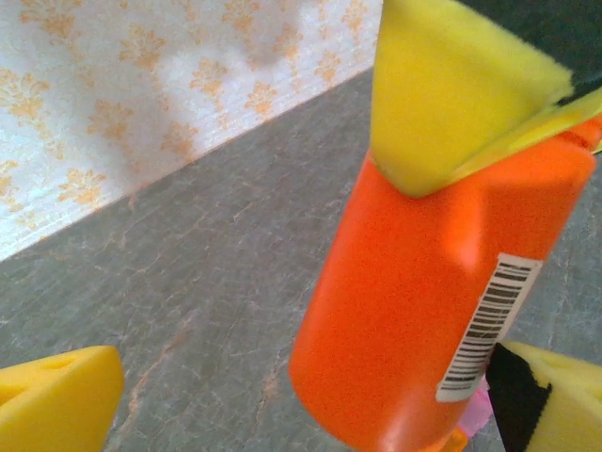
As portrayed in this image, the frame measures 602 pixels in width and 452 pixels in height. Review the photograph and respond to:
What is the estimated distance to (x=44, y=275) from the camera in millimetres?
419

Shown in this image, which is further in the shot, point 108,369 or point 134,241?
point 134,241

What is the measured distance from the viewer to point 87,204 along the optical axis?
485 millimetres

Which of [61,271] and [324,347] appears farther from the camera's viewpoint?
[61,271]

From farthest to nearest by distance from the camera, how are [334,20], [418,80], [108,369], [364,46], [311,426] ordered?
[364,46] → [334,20] → [311,426] → [108,369] → [418,80]

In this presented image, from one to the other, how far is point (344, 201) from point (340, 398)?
13.91 inches

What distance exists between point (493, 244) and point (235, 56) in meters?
0.523

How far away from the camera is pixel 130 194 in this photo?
50.9 centimetres

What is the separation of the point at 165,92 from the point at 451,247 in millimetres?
487

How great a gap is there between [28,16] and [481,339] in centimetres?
47.8

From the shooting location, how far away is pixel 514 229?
0.255ft

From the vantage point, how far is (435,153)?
0.226ft

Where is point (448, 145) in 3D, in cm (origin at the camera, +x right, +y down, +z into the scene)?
(2.7, -1.5, 6.6)

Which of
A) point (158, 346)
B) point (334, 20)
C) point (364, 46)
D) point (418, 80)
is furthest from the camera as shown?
point (364, 46)

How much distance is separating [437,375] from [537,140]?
0.182 feet

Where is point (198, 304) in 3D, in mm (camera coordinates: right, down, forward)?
(-96, 76, 361)

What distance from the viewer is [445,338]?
0.276 feet

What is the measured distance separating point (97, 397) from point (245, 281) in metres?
0.292

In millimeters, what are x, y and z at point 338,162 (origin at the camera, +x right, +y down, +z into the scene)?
(56, -86, 494)

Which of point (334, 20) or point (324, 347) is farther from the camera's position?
point (334, 20)

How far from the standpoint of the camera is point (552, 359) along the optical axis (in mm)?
77

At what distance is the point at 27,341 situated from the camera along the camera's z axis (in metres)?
0.358

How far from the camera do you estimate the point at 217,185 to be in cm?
49.5
